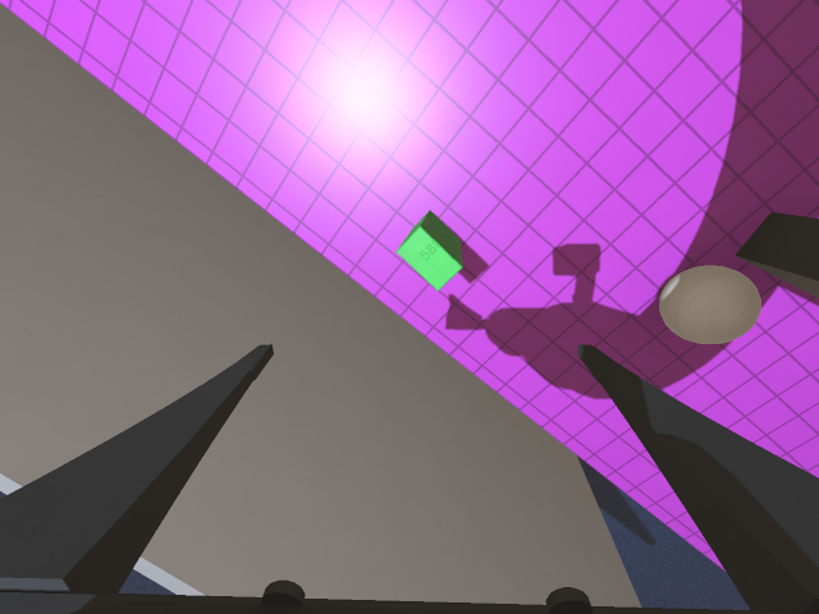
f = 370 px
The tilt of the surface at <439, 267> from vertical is 90°.
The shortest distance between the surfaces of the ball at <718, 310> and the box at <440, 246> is 18.0 centimeters.
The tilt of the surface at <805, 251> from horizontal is 90°.
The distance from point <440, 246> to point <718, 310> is 22.3 centimeters.
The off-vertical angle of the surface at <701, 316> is 54°.
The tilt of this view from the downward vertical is 22°.
